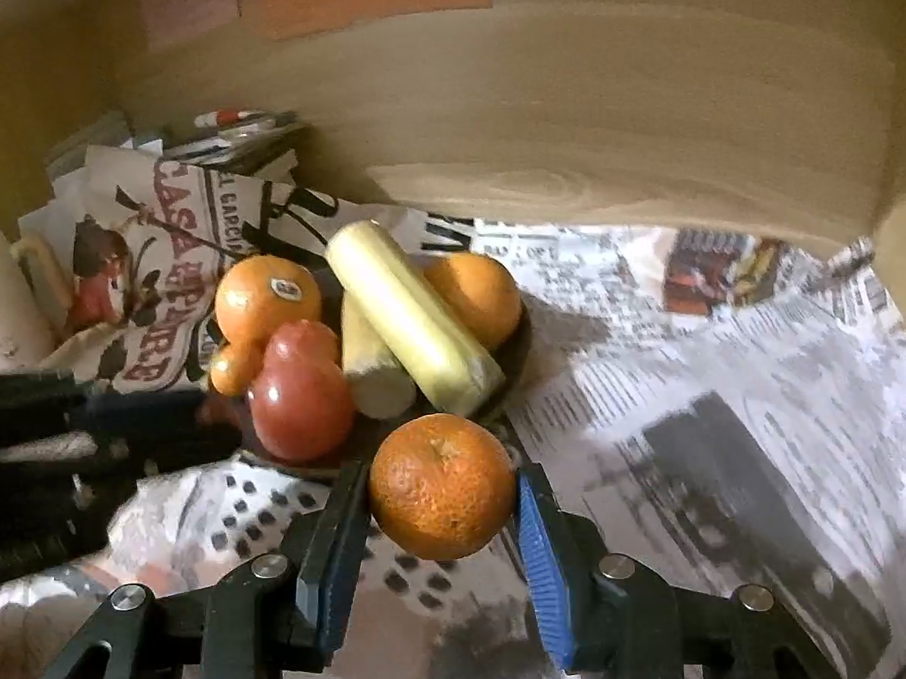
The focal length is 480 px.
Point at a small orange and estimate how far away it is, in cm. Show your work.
Pixel: (441, 475)
Endpoints: (389, 434), (492, 537)
Apparent size = sqrt((492 - 389)^2 + (537 - 434)^2) = 146 px
True size: about 3.5 cm
Distance = focal length * true size / apparent size = 480 * 3.5 / 146 = 11.5 cm
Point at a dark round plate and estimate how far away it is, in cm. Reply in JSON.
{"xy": [367, 433], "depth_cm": 23.2}
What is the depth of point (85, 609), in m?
0.157
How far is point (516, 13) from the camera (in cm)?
27.2
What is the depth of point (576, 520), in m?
0.095
